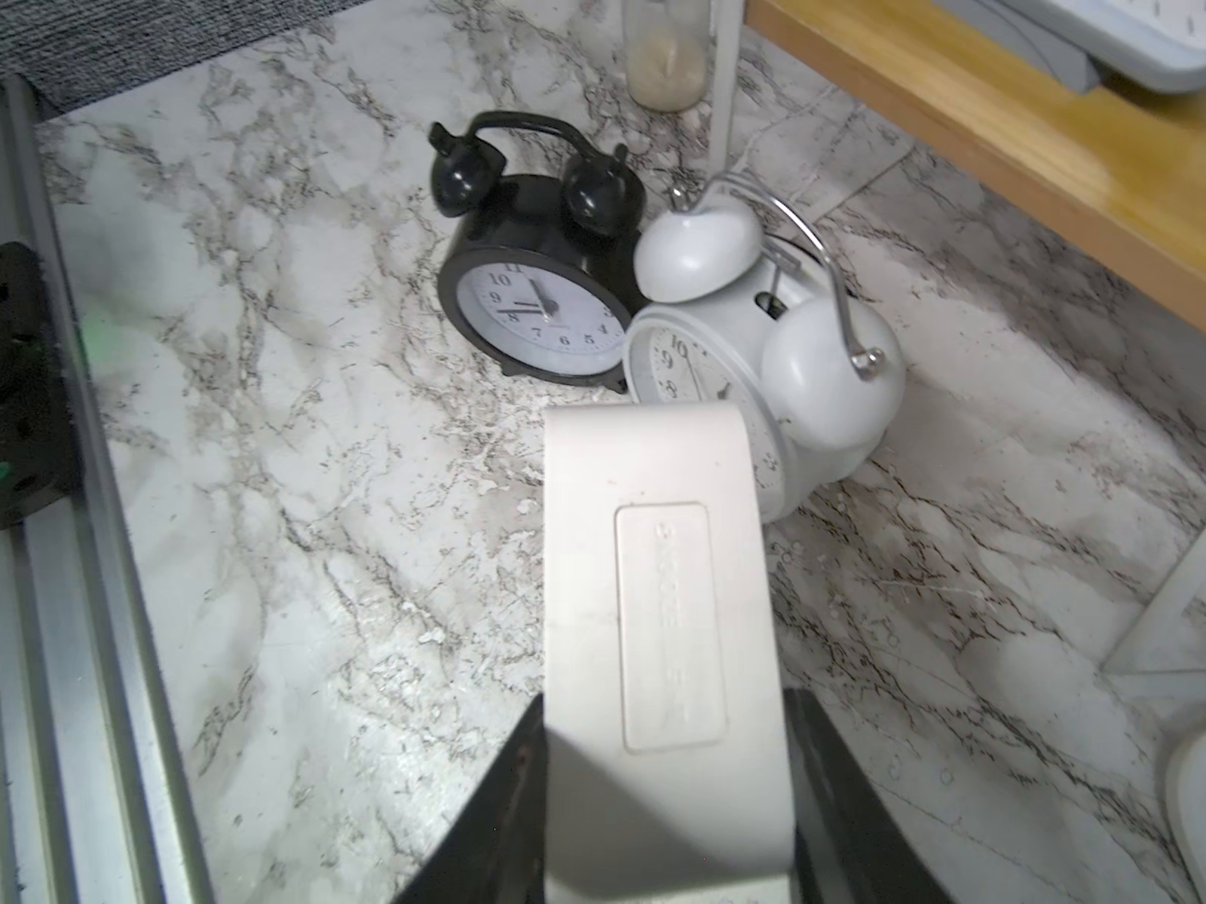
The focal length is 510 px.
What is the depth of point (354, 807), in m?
0.22
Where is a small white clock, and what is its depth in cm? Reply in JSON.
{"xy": [752, 331], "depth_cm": 17.9}
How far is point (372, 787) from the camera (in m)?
0.22
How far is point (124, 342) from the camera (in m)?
0.33
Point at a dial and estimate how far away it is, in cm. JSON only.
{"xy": [541, 318], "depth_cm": 26.9}
